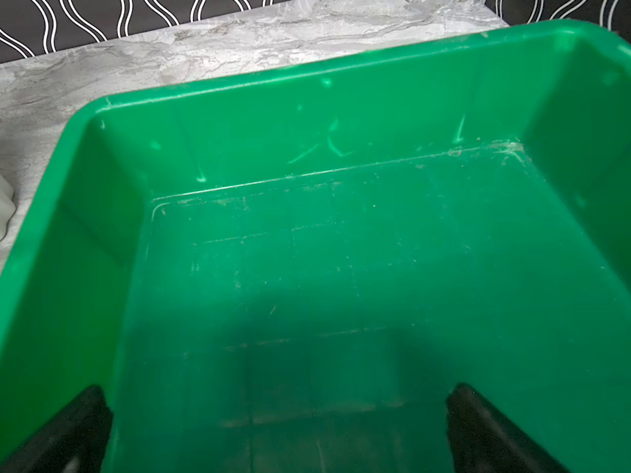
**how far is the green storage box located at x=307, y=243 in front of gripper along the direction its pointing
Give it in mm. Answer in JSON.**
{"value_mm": 88}

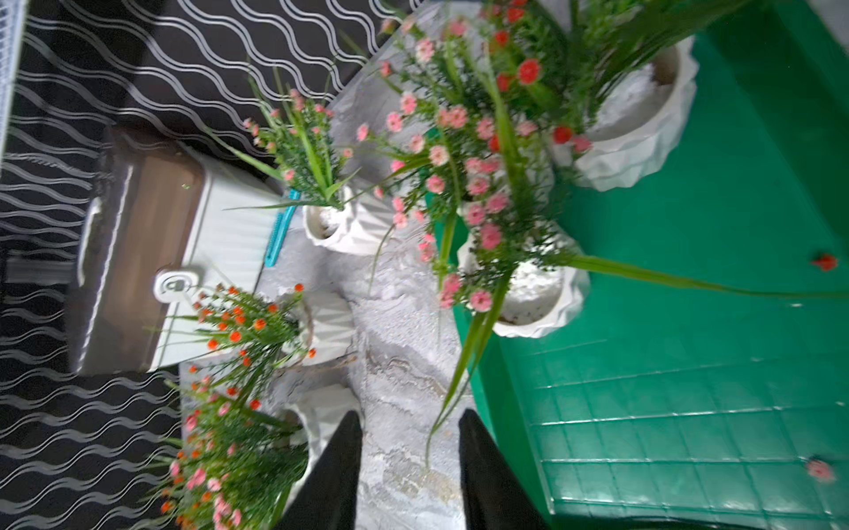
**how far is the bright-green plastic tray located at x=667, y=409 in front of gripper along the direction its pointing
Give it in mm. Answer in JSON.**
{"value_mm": 88}

